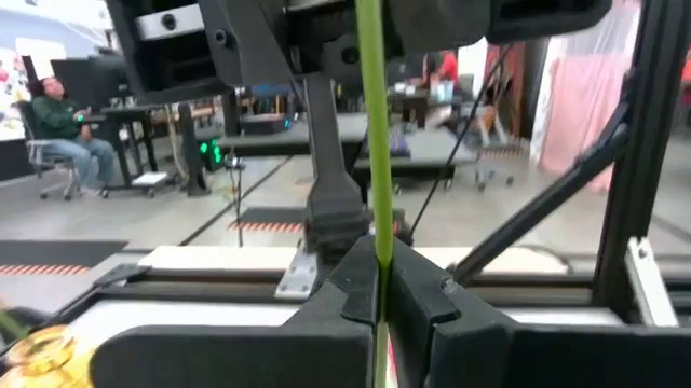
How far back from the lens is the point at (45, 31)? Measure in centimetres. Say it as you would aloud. Four hundred fifty-one centimetres.
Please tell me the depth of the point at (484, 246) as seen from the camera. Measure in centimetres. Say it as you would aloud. Forty-four centimetres.
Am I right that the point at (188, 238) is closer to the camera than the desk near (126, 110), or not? Yep.
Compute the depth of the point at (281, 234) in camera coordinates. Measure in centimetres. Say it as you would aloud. Two hundred eighty-six centimetres.
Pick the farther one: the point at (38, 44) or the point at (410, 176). The point at (38, 44).
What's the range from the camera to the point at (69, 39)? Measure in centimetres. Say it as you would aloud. Four hundred sixty-two centimetres.
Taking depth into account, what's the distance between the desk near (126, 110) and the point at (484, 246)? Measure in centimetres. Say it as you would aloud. Four hundred forty-three centimetres.
